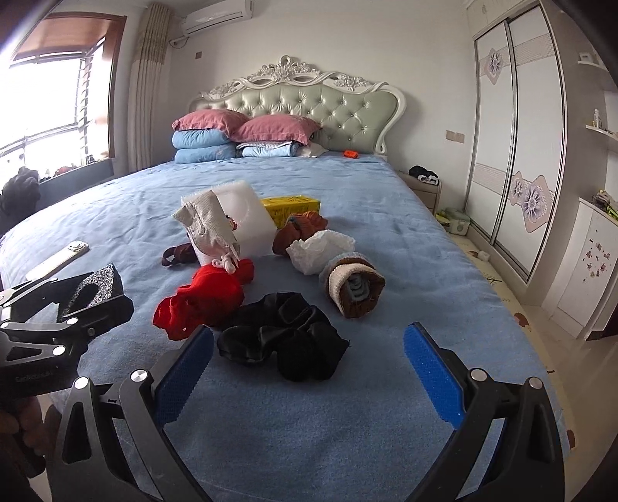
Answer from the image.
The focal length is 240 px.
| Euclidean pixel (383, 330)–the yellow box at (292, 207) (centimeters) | 24.6 |
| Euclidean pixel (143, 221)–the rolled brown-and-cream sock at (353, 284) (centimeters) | 46.2 |
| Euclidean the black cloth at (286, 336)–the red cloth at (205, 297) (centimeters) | 6.1 |
